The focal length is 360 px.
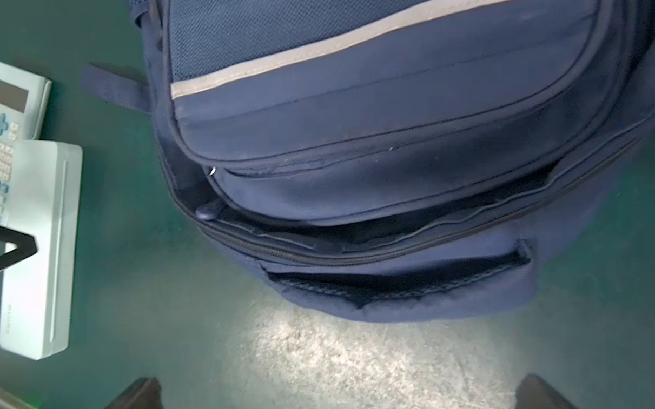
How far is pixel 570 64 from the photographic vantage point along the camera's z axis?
14.9 cm

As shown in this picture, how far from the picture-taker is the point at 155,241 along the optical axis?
343 millimetres

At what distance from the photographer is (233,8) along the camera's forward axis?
0.22 m

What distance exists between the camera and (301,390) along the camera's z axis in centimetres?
29.0

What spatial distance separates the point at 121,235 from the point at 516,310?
34.5 cm

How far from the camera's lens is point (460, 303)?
0.589 feet

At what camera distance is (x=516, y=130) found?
0.544ft

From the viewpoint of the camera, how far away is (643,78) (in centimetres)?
14.8

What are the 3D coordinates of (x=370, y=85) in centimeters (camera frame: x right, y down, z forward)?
(2.2, -5.7, 18.3)

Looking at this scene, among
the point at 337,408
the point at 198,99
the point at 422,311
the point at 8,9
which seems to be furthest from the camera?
the point at 8,9

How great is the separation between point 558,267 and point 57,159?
0.43 m

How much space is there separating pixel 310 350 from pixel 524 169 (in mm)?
200

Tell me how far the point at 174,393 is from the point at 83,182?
8.48 inches

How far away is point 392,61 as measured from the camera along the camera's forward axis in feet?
0.58

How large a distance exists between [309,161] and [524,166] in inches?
4.14

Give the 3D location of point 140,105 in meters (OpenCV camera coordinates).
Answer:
(-0.175, -0.089, 0.344)

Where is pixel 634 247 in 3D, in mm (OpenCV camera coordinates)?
(181, 23, 211)

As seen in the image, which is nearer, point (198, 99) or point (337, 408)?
point (198, 99)

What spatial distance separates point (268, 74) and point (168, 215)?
0.621 feet

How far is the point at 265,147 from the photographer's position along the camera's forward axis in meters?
0.21

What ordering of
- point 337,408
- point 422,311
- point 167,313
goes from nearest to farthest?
point 422,311 → point 337,408 → point 167,313

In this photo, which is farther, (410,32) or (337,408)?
(337,408)

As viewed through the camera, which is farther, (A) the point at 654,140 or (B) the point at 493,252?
(A) the point at 654,140
